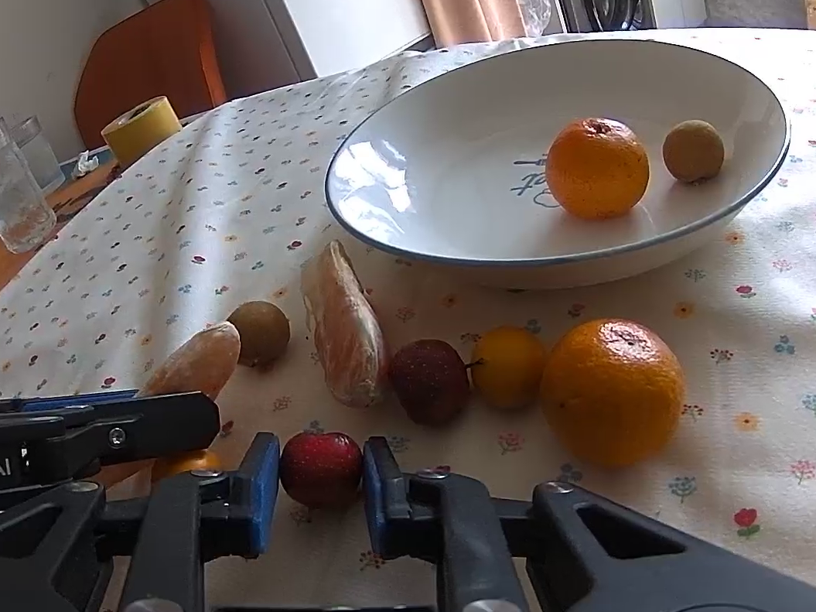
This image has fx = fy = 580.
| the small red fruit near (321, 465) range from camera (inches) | 5 |
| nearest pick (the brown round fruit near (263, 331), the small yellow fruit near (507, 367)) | small yellow fruit |
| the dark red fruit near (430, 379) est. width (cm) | 2 |
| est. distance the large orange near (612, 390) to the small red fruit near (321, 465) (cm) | 7 |
